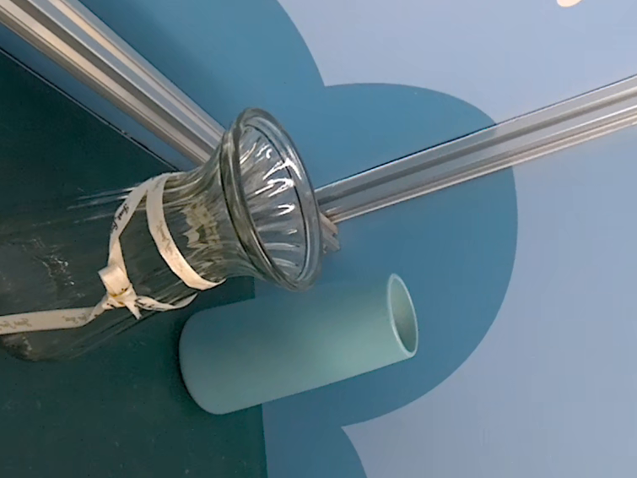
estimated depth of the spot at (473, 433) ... 22.6 inches
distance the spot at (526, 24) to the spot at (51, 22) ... 14.9 inches
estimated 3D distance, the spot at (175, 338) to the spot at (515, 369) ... 13.6 inches
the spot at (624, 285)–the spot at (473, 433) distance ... 8.1 inches
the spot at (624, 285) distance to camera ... 21.8 inches
